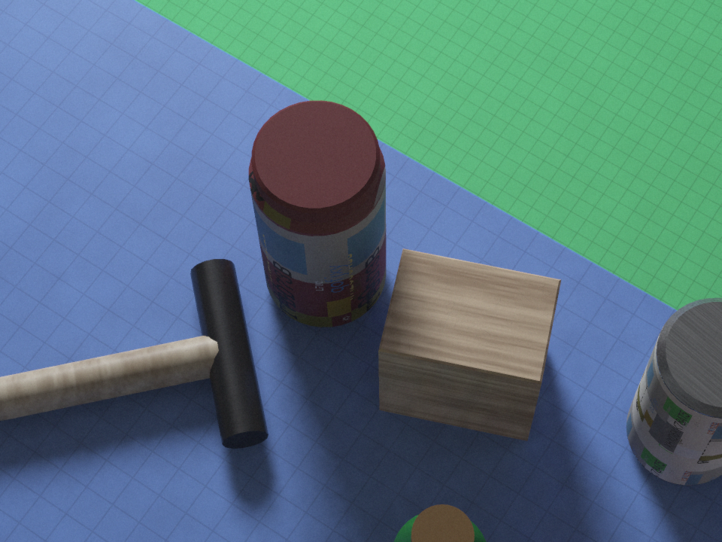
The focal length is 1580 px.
Is it the spot at (x=159, y=454) or the spot at (x=615, y=56) that's closer to the camera?

The spot at (x=159, y=454).

Based on this photo, what's the distance between the hammer @ (x=164, y=366) and the block @ (x=465, y=343), in inches?

7.3 in.

The hammer @ (x=164, y=366) is how far from the camera, in inches?

35.8 in.

What is the distance between the camera and the block @ (x=465, y=343), in inches?

32.9 in.

How far from the camera would you say the jar @ (x=320, y=211) is, in inches?

31.8 in.

depth of the spot at (x=368, y=171)
Give it in inches.

32.1 in.

The spot at (x=443, y=123) is it farther from camera than the spot at (x=243, y=330)? (Y/N)

Y.

Find the depth of the spot at (x=464, y=315). Give it in inches.

33.2 in.

